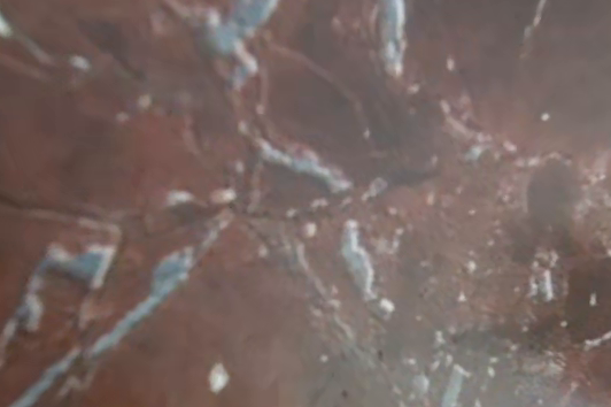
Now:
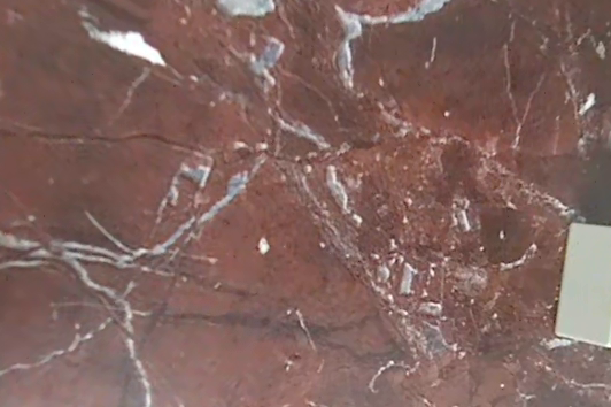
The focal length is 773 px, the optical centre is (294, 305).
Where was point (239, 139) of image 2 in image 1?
[179, 186]
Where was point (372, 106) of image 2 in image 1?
[431, 108]
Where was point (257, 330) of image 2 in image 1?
out of view
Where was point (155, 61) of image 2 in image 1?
out of view
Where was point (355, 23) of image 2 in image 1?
out of view
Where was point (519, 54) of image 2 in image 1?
out of view
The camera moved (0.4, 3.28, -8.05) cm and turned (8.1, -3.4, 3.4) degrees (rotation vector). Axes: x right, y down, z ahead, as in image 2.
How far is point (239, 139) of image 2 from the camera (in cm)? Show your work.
Same point in image 1: (179, 186)
Lens distortion: small, but non-square pixels can throw off triangulation
Depth by eye ≈ 16.1 cm
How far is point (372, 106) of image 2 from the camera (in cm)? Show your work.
Same point in image 1: (431, 108)
Lens distortion: small, but non-square pixels can throw off triangulation
Depth by eye ≈ 18.0 cm
